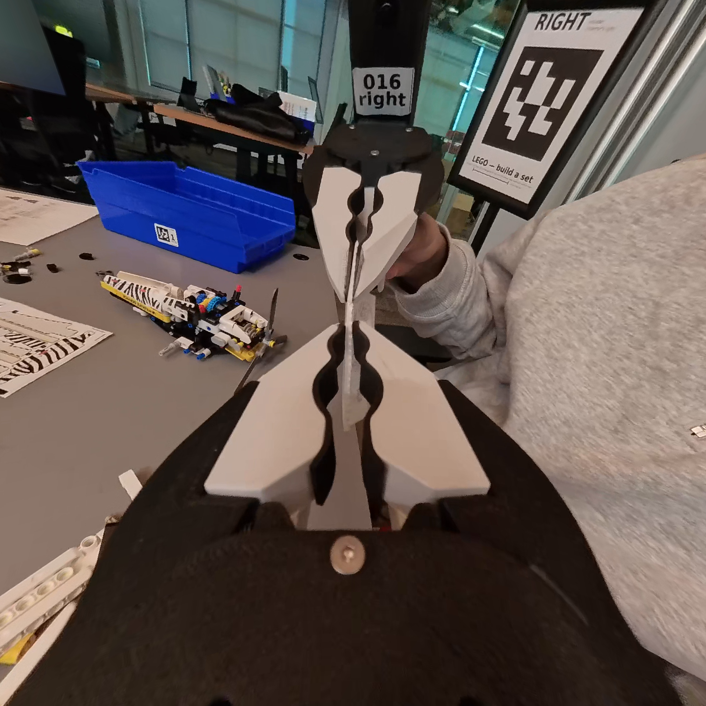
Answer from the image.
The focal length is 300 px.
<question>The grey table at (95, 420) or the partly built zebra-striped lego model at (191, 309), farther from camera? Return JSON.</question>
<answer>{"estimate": "partly built zebra-striped lego model"}</answer>
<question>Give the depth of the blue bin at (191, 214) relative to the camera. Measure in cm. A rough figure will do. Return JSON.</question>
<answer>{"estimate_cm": 47}</answer>
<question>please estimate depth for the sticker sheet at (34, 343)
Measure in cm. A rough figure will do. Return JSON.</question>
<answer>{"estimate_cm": 30}</answer>
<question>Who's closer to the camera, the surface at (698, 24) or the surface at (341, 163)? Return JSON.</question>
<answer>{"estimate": "surface at (341, 163)"}</answer>
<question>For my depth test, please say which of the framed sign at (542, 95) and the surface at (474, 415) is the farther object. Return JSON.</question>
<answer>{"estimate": "framed sign at (542, 95)"}</answer>
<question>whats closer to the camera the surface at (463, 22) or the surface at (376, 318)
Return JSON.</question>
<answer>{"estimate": "surface at (376, 318)"}</answer>
